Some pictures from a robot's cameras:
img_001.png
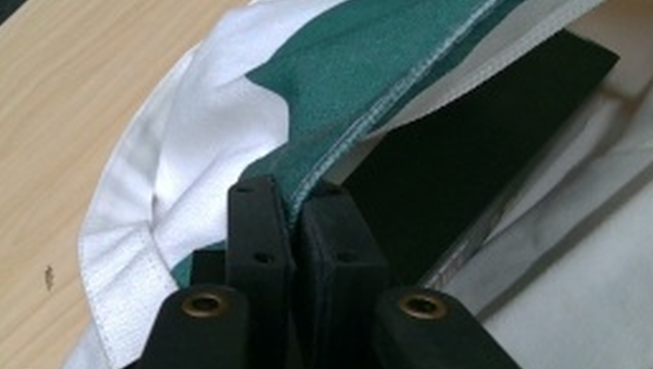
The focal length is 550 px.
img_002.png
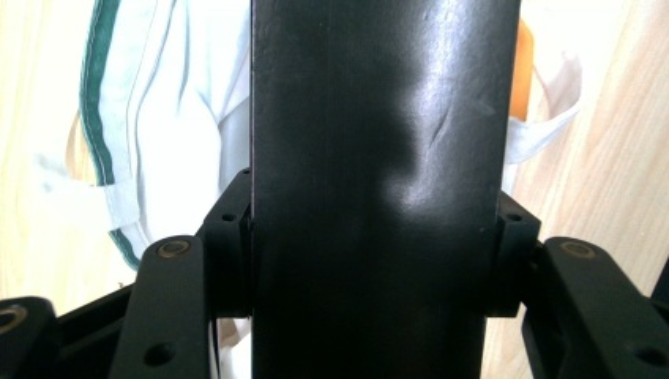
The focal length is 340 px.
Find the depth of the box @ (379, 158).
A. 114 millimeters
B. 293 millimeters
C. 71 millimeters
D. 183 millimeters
C
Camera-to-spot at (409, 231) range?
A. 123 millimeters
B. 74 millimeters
B
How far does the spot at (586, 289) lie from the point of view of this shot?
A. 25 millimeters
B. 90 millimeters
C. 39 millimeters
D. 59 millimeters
D
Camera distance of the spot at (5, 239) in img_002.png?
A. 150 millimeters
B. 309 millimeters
B
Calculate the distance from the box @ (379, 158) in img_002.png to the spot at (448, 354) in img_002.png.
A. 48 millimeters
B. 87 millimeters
A
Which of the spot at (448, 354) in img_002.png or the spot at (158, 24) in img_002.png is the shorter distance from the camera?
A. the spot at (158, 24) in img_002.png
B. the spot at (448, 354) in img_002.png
B
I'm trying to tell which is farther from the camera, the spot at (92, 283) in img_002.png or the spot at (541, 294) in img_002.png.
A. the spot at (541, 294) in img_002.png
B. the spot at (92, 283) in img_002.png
B
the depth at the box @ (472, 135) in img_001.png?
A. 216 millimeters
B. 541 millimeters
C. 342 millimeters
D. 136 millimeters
A
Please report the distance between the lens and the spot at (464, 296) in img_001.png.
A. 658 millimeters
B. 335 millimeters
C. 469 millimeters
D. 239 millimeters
D
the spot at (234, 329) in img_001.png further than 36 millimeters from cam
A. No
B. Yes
B
